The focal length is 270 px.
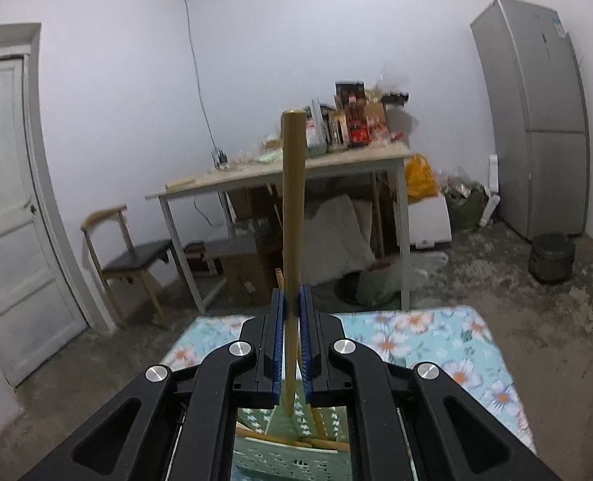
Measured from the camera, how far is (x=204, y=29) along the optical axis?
2004 mm

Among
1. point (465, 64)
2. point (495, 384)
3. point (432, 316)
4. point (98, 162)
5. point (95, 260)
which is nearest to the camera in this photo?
point (495, 384)

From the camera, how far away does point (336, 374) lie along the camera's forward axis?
0.077 meters

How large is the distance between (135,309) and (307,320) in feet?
6.163

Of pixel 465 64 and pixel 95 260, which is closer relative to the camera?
pixel 95 260

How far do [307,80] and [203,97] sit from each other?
106.8 cm

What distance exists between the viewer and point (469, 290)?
118.1 cm

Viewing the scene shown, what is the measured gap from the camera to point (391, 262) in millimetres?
1332

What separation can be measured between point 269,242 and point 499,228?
1731 mm

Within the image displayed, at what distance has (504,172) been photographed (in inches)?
61.48

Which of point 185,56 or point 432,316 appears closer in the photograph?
point 432,316

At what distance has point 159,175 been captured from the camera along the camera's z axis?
6.088ft

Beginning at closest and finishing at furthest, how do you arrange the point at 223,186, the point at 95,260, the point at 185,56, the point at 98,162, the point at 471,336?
the point at 471,336 < the point at 223,186 < the point at 95,260 < the point at 98,162 < the point at 185,56

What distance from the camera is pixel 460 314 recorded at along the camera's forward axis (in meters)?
0.400

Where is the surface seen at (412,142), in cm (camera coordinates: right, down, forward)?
(92.8, -77.2, 192.5)

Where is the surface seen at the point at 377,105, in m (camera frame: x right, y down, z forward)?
(0.558, -0.914, 1.629)

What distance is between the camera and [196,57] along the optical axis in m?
2.152

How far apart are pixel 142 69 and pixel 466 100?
2599mm

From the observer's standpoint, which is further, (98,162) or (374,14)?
(374,14)

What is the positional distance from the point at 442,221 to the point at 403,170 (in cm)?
95.8

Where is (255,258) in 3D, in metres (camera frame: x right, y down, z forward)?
(-0.209, 0.092, 1.388)

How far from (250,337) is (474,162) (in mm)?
2350

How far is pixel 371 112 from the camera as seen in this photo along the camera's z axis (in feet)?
5.369
